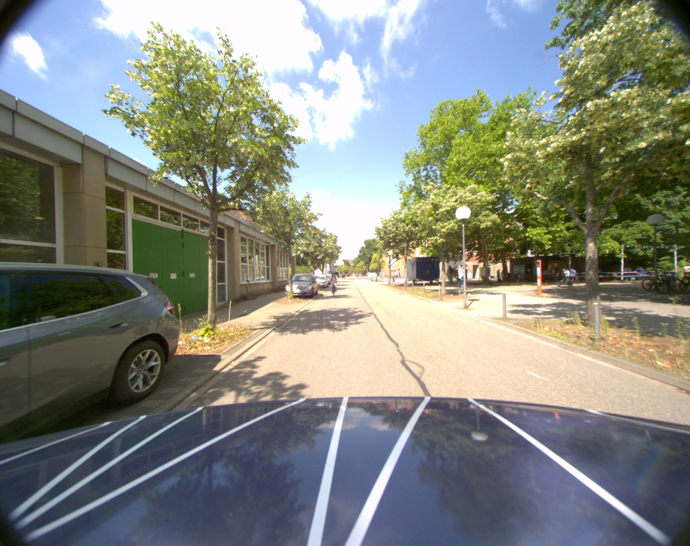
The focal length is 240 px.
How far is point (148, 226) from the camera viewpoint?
8155mm

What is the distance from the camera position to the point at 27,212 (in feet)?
17.6

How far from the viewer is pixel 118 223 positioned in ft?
23.6

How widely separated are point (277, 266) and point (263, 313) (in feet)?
36.1

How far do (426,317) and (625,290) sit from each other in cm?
1387

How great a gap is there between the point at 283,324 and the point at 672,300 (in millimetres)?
15352

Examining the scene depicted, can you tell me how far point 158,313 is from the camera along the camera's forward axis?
354 centimetres

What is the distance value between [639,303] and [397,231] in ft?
51.2

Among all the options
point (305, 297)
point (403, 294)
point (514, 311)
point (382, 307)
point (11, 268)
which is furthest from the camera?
point (403, 294)

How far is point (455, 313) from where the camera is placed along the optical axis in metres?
9.56

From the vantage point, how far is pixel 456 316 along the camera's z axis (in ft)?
29.7

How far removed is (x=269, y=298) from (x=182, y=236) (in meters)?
7.69

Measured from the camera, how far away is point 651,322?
6.50 metres

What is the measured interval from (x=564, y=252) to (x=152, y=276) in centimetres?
2903

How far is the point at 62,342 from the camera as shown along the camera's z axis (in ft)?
7.33

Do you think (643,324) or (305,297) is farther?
(305,297)

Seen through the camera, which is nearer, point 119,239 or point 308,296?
point 119,239

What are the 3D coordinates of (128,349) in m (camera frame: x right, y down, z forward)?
(-2.50, 0.85, 2.79)

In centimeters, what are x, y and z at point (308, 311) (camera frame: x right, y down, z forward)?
(-171, 162, 1087)

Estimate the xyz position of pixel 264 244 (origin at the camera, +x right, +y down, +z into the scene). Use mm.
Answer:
(-6558, -2489, 19328)

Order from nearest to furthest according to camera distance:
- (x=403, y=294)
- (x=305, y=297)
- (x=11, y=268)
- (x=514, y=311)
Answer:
(x=11, y=268) → (x=514, y=311) → (x=305, y=297) → (x=403, y=294)

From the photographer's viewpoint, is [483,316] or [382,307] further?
[382,307]

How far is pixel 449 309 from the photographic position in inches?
413
